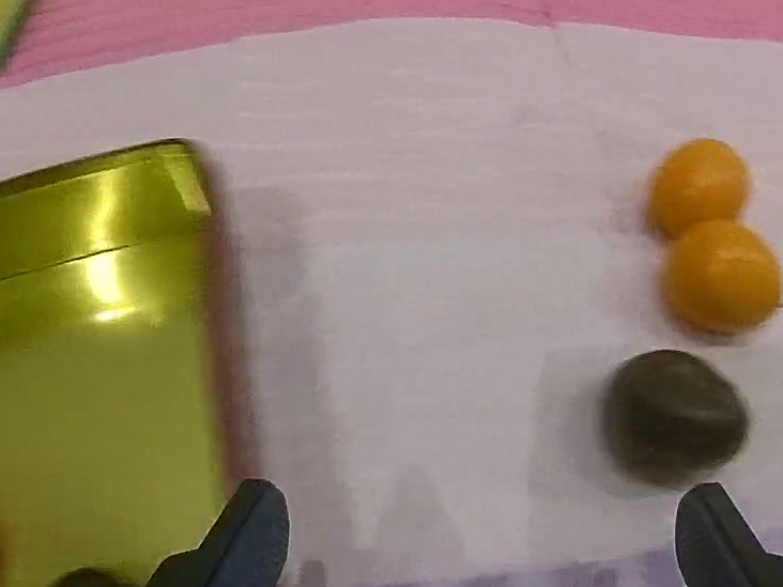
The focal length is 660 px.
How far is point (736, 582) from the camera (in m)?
0.085
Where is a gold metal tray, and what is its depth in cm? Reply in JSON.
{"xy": [15, 346], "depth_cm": 19.3}
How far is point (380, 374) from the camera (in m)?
0.201
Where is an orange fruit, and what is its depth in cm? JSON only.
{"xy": [722, 279], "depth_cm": 19.3}
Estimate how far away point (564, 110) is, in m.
0.264
